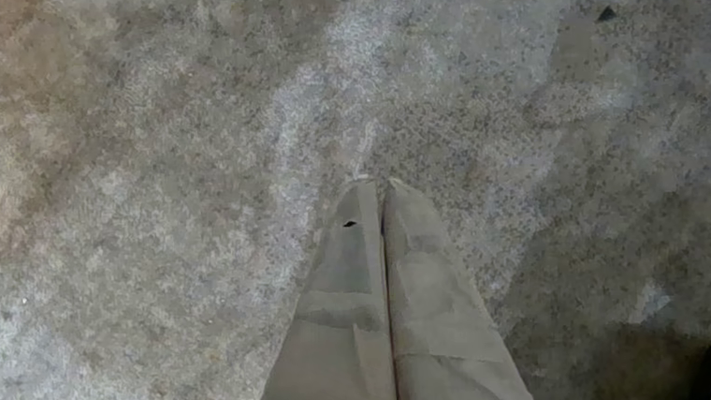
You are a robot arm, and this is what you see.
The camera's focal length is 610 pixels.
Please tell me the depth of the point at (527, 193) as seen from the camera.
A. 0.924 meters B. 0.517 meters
B.
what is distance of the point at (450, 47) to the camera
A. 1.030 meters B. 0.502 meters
B.
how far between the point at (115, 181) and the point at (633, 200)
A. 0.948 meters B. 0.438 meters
B.
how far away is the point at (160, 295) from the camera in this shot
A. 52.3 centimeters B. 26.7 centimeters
A.
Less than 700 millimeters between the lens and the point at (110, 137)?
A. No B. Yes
B.
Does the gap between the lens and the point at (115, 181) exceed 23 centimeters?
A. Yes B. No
A.
